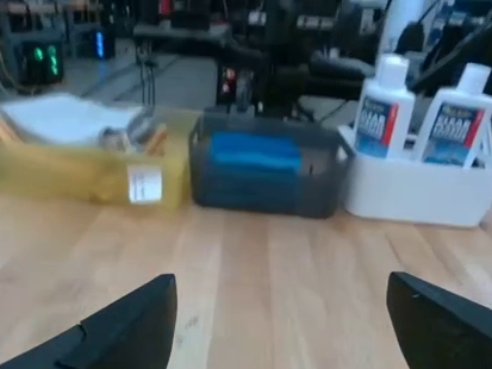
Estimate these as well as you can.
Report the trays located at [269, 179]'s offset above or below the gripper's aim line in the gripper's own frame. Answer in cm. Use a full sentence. The gripper's vertical error to the trays located at [269, 179], expressed in its own frame, is 5.5 centimeters down.
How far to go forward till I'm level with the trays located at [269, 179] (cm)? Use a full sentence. The forward offset of the trays located at [269, 179] from the gripper's fingertips along the gripper's axis is 34.1 centimeters.
